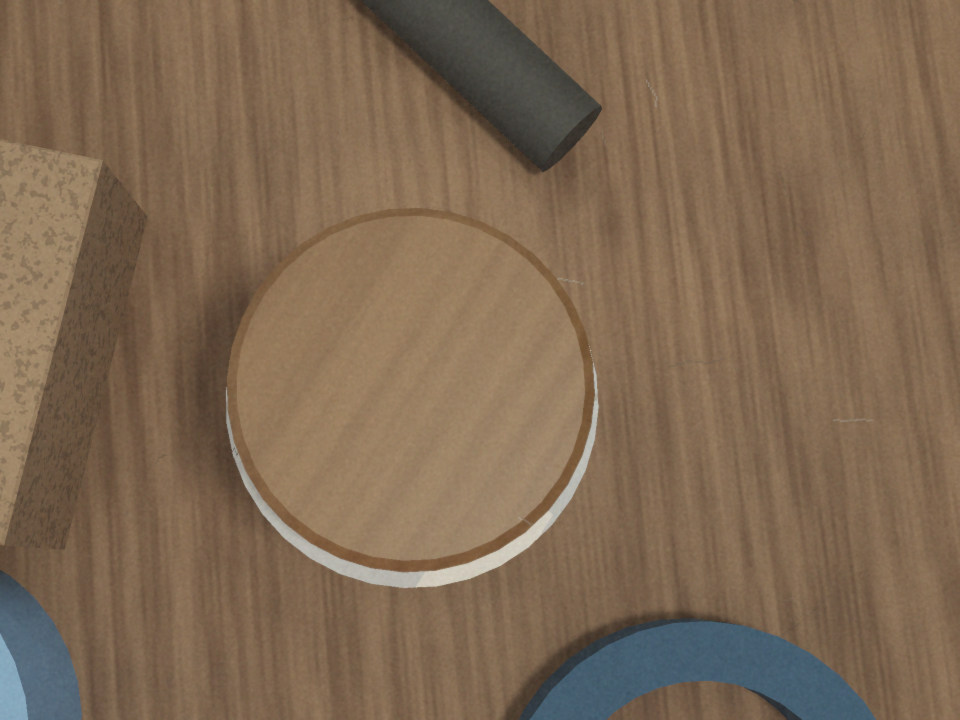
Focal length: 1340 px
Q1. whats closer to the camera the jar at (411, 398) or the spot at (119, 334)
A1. jar at (411, 398)

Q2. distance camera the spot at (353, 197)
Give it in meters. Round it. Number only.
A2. 0.39

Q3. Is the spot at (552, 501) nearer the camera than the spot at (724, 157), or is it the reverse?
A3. spot at (552, 501)

